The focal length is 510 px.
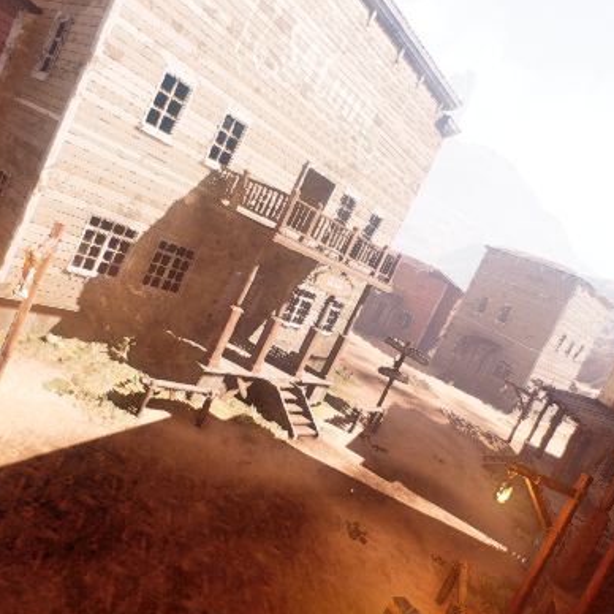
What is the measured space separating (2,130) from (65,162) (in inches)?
119

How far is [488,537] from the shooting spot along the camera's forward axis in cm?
1341

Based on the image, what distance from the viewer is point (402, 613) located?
3.25 metres

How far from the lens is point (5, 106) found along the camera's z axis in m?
13.1

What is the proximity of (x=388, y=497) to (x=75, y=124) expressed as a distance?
11503 millimetres

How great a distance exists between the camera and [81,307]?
511 inches

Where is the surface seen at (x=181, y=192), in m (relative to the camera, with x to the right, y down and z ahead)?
(-3.35, -3.09, 13.67)

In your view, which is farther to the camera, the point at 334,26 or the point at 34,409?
the point at 334,26

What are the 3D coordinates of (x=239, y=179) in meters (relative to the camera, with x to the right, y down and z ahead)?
(-1.77, -3.42, 13.55)

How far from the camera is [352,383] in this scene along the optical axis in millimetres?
23162

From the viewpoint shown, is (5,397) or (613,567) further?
(5,397)

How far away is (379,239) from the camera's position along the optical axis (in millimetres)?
20995

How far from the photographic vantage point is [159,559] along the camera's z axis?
24.1 feet

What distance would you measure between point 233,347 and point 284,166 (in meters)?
5.86

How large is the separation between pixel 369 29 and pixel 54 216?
1105cm

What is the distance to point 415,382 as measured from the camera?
2941cm

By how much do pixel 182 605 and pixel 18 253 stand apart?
845 centimetres

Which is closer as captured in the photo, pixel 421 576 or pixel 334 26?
pixel 421 576

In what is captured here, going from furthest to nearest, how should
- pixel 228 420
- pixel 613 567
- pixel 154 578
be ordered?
pixel 228 420 → pixel 613 567 → pixel 154 578

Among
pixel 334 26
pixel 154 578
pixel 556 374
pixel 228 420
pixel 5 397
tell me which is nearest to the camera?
pixel 154 578

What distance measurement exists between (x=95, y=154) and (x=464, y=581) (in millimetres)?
11552

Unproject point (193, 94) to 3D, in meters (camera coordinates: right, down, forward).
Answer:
(-2.81, -5.34, 12.71)

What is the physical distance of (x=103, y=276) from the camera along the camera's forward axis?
43.1 feet
